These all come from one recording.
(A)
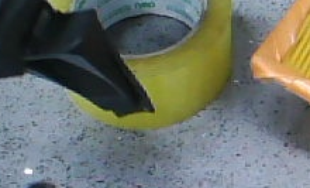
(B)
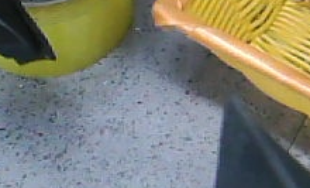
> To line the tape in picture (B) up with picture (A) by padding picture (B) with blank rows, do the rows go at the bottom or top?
top
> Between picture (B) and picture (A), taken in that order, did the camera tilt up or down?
up
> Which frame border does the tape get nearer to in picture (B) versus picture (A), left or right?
left
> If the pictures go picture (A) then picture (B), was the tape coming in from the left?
no
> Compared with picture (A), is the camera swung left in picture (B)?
no
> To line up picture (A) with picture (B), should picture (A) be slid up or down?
up
